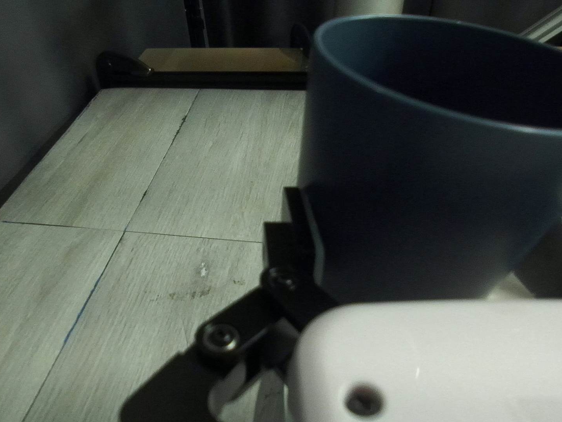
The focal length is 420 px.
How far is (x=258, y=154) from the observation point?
19.87 inches

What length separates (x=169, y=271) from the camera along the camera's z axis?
0.38 meters

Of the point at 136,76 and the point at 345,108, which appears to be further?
the point at 136,76

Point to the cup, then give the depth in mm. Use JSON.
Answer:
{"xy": [449, 181], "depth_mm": 96}

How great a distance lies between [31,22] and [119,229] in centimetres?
33.6

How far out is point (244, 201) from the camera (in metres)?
0.44

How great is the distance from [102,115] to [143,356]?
0.40 m

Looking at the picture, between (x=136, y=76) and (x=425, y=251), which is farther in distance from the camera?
(x=136, y=76)

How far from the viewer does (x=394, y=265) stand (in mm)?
118

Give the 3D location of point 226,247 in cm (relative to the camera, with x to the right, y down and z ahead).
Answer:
(-5.2, 3.5, 39.6)

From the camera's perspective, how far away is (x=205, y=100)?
0.61 m

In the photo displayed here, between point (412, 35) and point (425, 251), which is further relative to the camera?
point (412, 35)

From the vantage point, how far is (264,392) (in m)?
0.30

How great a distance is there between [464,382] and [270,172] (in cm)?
41.8

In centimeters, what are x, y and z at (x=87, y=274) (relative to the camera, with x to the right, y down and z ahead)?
(-17.8, 5.8, 37.4)

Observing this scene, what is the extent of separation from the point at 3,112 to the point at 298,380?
1.915ft

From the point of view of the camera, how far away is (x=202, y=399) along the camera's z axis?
0.284 ft

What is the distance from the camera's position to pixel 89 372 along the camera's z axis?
305 millimetres
